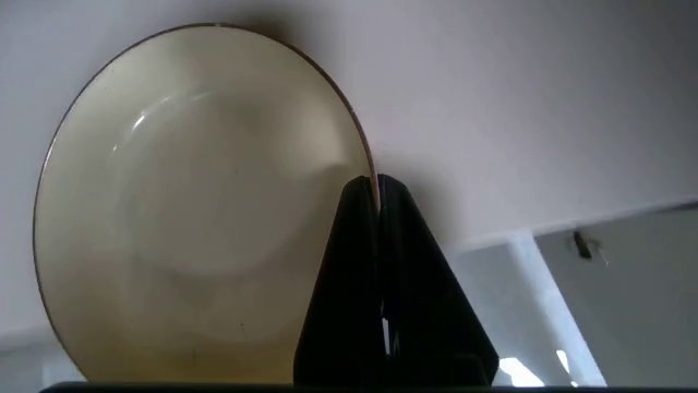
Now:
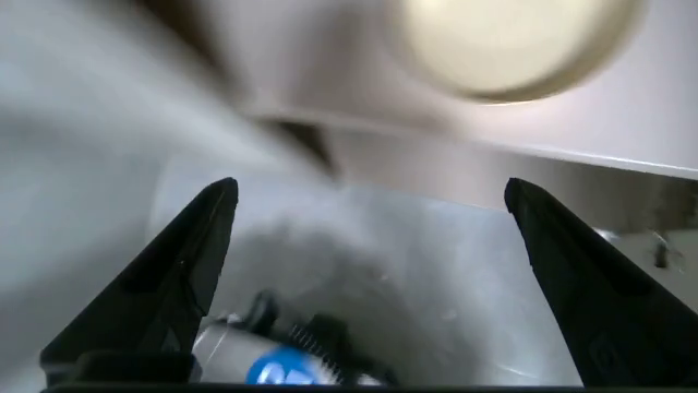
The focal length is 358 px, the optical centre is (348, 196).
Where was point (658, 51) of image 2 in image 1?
[457, 66]
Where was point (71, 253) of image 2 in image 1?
out of view
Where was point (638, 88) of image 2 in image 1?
[454, 126]
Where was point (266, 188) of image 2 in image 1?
hidden
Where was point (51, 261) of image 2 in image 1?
out of view
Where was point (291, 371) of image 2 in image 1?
out of view
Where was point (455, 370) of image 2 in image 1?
out of view
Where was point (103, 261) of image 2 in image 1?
out of view
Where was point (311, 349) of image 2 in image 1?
out of view
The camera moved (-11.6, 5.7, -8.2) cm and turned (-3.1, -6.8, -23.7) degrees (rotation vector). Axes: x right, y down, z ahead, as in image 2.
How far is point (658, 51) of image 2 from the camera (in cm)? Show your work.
Same point in image 1: (457, 66)
Lens distortion: small
With the camera's turn undone = (457, 66) rotated by (3.1, 6.8, 23.7) degrees = (558, 105)
Shift in x = 558 - 658 = -100 px
Pixels from centre = 558 - 348 = 210 px
Depth = (focal length × move right - pixels from centre × move ahead) / shift = (358 × (-11.6) - 210 × (-8.2)) / (-100) = (-4152.8 - (-1722)) / (-100) = -2430.8 / (-100) = 24.3 cm
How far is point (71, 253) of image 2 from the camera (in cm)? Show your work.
Same point in image 1: out of view, so can't triangulate
Depth ≈ 64.6 cm
